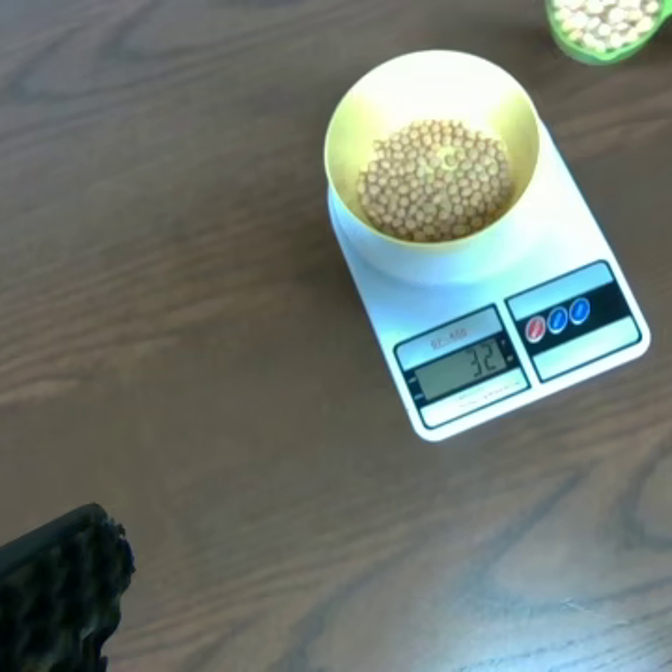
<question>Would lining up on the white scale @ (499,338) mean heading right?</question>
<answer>yes</answer>
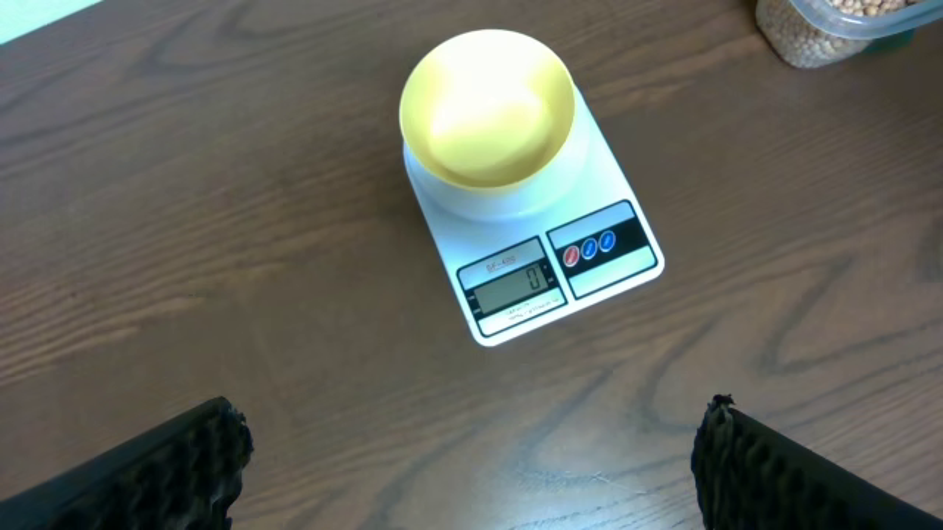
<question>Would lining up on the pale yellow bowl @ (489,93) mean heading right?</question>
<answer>yes</answer>
